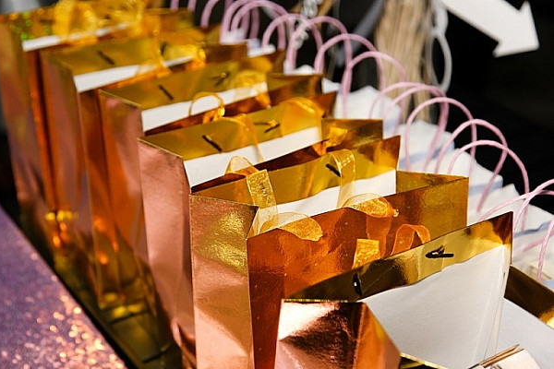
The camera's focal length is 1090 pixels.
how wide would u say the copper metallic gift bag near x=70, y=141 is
18.8 centimetres

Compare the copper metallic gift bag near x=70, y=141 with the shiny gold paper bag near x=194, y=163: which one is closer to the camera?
the shiny gold paper bag

